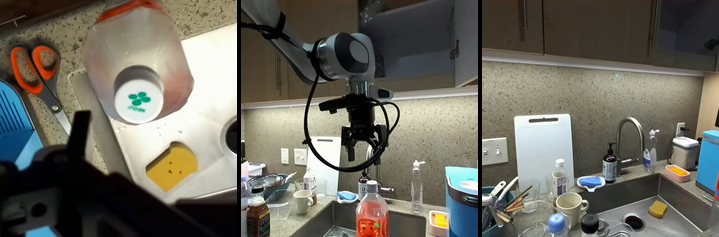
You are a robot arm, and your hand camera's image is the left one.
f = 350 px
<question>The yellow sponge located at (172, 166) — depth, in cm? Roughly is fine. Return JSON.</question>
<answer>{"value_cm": 73}</answer>
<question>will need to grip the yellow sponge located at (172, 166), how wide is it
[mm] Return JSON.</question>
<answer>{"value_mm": 73}</answer>
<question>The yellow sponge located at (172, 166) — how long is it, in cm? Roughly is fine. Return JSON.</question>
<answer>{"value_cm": 10}</answer>
